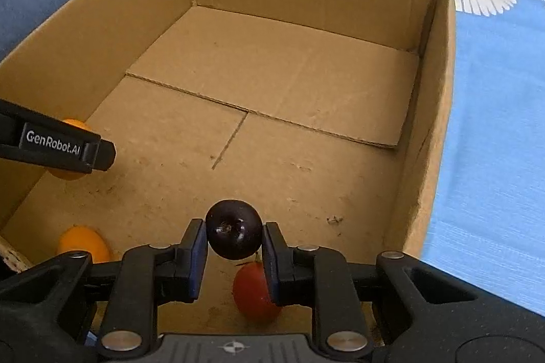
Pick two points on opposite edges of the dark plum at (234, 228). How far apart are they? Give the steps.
Real size ≈ 2.2 cm
Endpoints: (232, 199), (237, 260)
Size in the image = √((237 - 232)² + (260 - 199)²) = 61 px
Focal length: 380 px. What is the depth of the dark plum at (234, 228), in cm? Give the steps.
Depth = focal length × real size / size in the image = 380 × 2.2 / 61 = 13.7 cm
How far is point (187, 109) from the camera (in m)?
0.33
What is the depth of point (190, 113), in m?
0.33
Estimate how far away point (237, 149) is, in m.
0.30
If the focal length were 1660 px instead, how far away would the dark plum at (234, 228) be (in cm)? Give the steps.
Depth = focal length × real size / size in the image = 1660 × 2.2 / 61 = 59.9 cm
